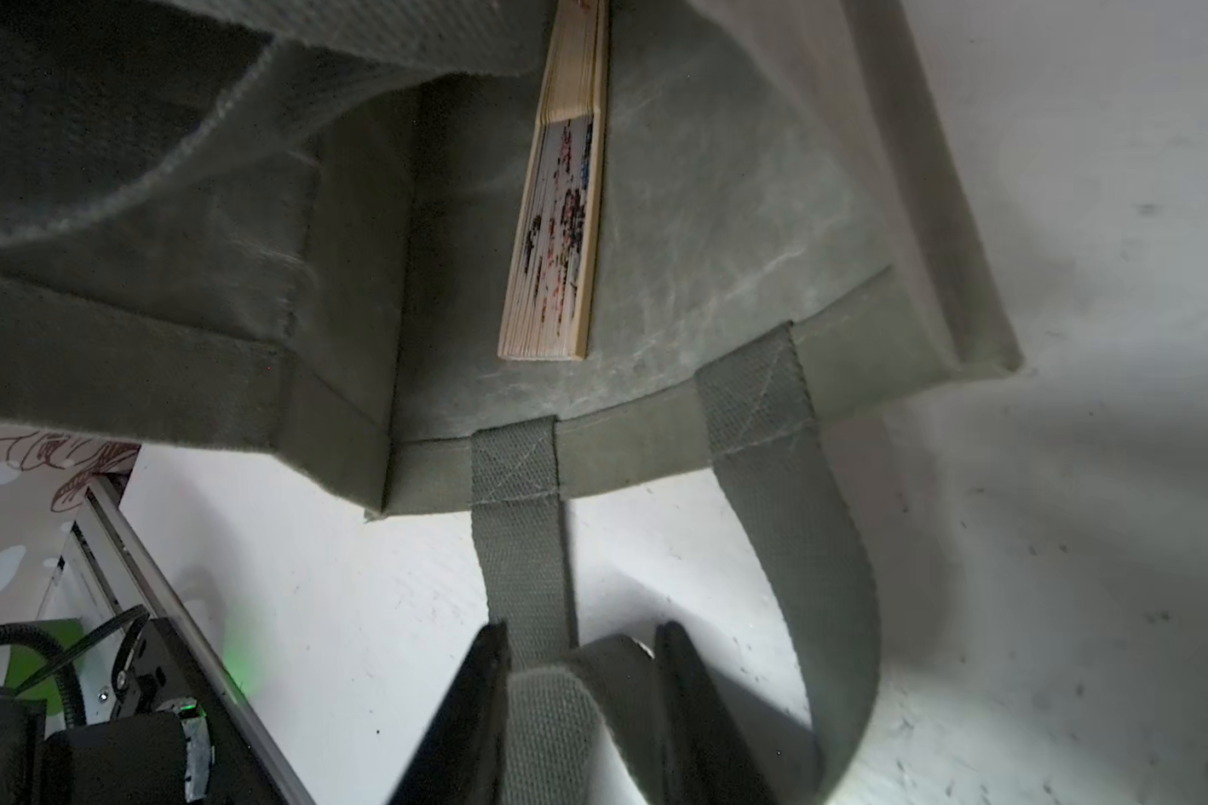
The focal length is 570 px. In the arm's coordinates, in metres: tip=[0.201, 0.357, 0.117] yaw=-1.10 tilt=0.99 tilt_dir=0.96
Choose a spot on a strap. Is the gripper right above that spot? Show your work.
Strap: pixel (524, 554)
Where the gripper would land: (780, 615)
Offset right in the picture ≈ -0.093 m
Offset up in the picture ≈ 0.016 m
Picture right, in the arm's axes = (cos(yaw), sin(yaw)) = (cos(-1.10), sin(-1.10)) = (0.454, -0.891)
Picture up, in the arm's axes = (-sin(yaw), cos(yaw)) = (0.891, 0.454)
Move = offset right * picture right + offset up * picture up = -0.093 * (0.454, -0.891) + 0.016 * (0.891, 0.454) = (-0.028, 0.090) m
Target = tip + move = (0.201, 0.357) + (-0.028, 0.090) = (0.173, 0.447) m
Distance to move = sqrt((-0.028)^2 + 0.090^2) = 0.094 m
Lined up (within 0.02 m)? 0.094 >= 0.02, so no
